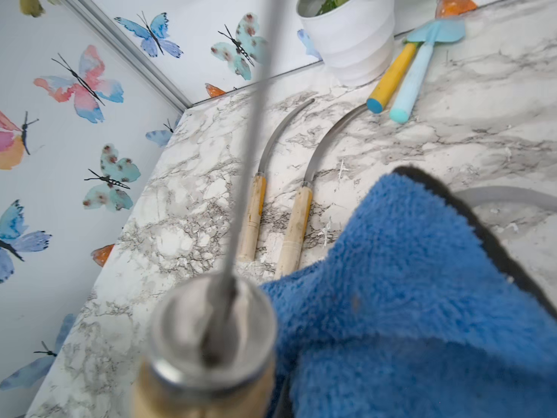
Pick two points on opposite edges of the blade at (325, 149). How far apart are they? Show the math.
Actual size ~ 13.1 cm
Opposite edges: (303, 178), (358, 106)
Size in the image = sqrt((358 - 303)**2 + (178 - 106)**2) = 91 px
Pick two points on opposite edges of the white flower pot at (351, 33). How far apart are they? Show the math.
Actual size ~ 11.1 cm
Opposite edges: (313, 42), (392, 42)
Size in the image = 392 - 313 = 79 px
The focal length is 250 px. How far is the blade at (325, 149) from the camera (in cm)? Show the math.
Depth = focal length * actual size / size in the image = 250 * 13.1 / 91 = 36.0 cm
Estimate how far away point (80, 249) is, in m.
0.546
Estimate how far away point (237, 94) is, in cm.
57.7
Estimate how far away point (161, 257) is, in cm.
45.1
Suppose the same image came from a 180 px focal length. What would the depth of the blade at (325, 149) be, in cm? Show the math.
Depth = focal length * actual size / size in the image = 180 * 13.1 / 91 = 25.9 cm
